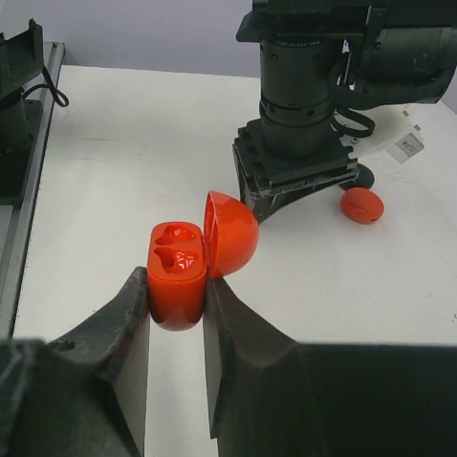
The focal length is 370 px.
the red disc width, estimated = 4.9 centimetres
the red disc depth = 43.0 centimetres
